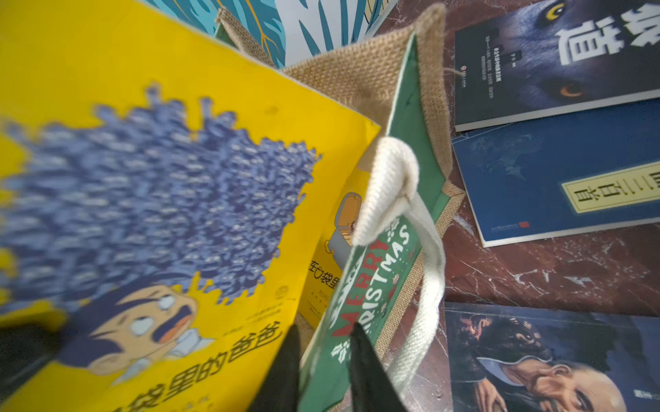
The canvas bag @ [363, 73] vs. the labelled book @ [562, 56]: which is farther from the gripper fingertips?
the labelled book
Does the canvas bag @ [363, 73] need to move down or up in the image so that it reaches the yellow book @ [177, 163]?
down
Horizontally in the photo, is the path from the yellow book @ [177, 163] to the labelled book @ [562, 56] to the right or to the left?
right
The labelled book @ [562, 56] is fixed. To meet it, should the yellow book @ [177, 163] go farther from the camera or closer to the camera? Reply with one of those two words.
farther
